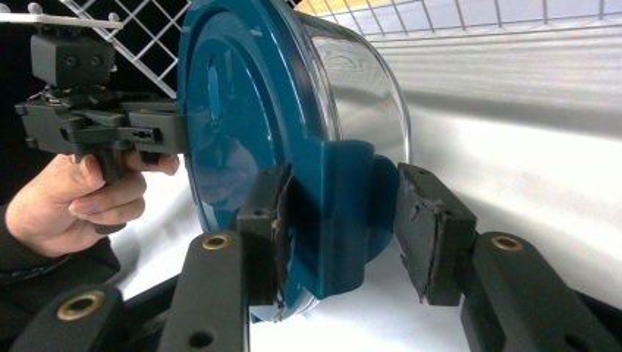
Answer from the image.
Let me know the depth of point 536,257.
That's 0.063 meters.

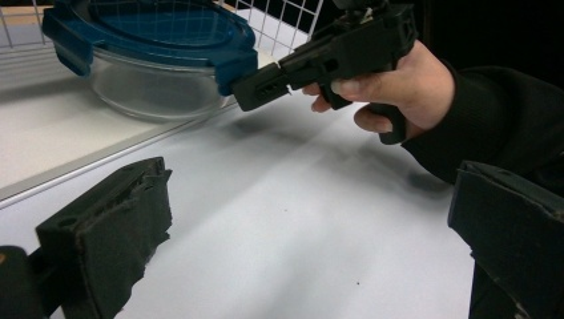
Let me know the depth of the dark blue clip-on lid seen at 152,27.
That's 0.234 meters.

